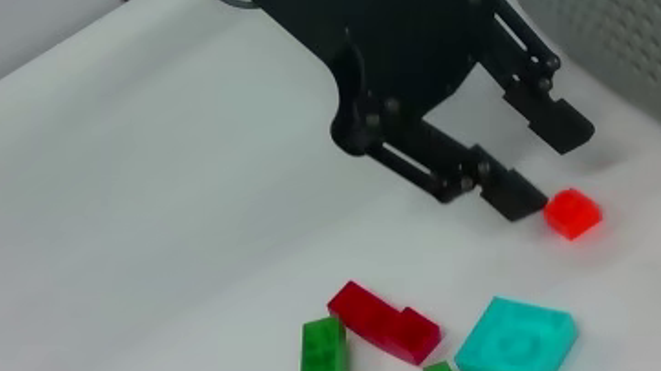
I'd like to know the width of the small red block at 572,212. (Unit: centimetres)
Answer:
1.9 cm
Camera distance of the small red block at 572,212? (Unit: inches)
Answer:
17.3 in
